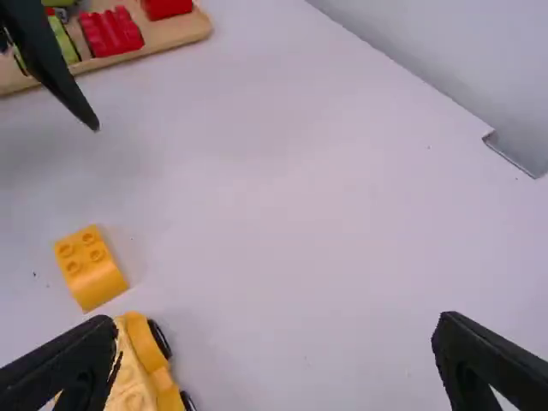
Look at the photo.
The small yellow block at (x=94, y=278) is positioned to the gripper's left.
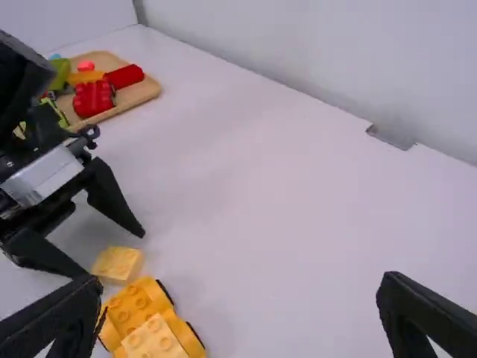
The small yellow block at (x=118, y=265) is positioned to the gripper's left.
